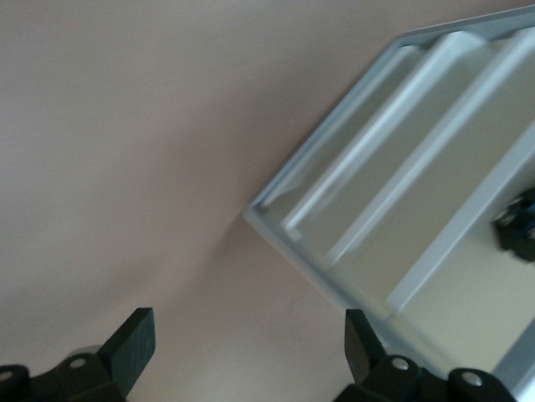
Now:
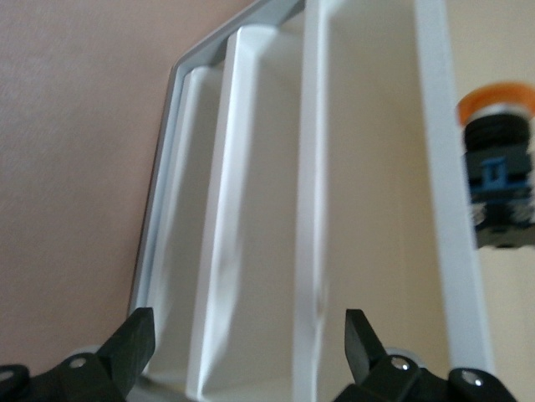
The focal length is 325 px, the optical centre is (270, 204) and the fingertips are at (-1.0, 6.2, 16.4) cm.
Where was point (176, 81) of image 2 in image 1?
[389, 49]
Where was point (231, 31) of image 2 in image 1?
[451, 30]
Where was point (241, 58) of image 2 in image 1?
[445, 53]
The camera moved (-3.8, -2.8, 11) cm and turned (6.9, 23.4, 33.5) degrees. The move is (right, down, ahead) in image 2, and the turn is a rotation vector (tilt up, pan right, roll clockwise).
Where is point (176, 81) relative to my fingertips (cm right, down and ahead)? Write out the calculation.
In image 1: (389, 49)
Lens distortion: small, but the point shifts too little to triangulate reliably
Estimated depth: about 29.1 cm
Right of the camera = (x - centre x) * depth / focal length = (176 - 270) * 29.1 / 325 = -8.4 cm
Down from the camera = (y - centre y) * depth / focal length = (81 - 204) * 29.1 / 325 = -11.0 cm
Offset = (right, down, depth) - fingertips = (-8.4, -11.0, 29.1) - (-1.0, 6.2, 16.4) = (-7.4, -17.2, 12.7) cm
Would the fingertips close on that exact spot? no
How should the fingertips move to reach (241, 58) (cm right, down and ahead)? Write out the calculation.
In image 1: (445, 53)
Lens distortion: small, but the point shifts too little to triangulate reliably
Estimated depth: about 24.1 cm
Right of the camera = (x - centre x) * depth / focal length = (241 - 270) * 24.1 / 325 = -2.2 cm
Down from the camera = (y - centre y) * depth / focal length = (58 - 204) * 24.1 / 325 = -10.8 cm
Offset = (right, down, depth) - fingertips = (-2.2, -10.8, 24.1) - (-1.0, 6.2, 16.4) = (-1.2, -17.0, 7.7) cm
Would the fingertips close on that exact spot? no
